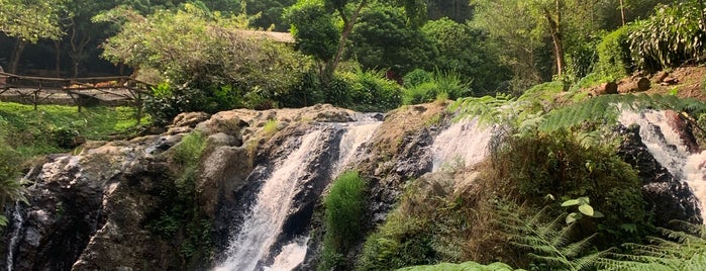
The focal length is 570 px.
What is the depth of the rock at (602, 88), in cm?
828.1
